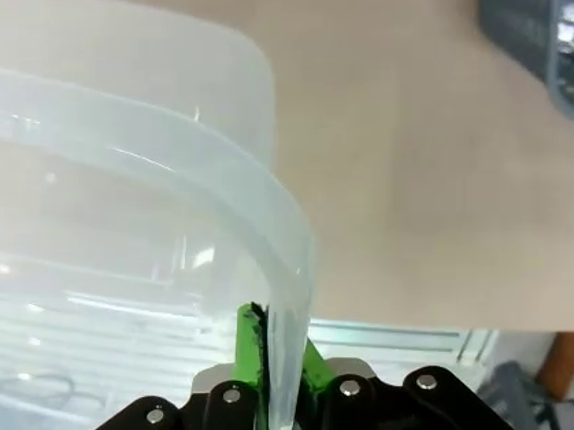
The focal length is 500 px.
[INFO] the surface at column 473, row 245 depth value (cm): 39.3
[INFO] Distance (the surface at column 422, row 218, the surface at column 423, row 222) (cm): 0.4
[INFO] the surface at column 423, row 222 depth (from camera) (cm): 38.2
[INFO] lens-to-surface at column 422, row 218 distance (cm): 38.0
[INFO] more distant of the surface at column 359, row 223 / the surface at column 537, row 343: surface at column 537, row 343
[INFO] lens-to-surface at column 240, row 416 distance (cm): 9.8
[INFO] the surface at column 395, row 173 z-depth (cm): 36.1
